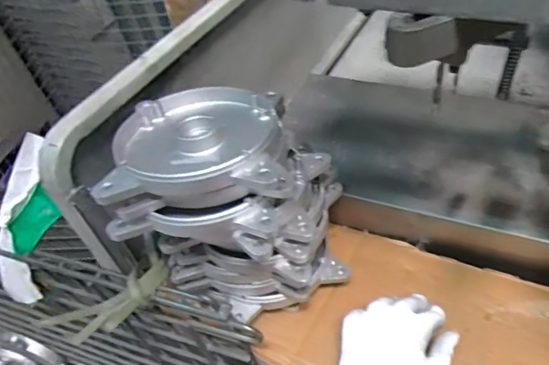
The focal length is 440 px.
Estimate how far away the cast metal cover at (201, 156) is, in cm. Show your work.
Edge pixels: (111, 148), (287, 148)
Actual size ~ 16.0 cm
Size in the image = 287 - 111 = 176 px
Depth = focal length * actual size / size in the image = 440 * 16.0 / 176 = 40.0 cm
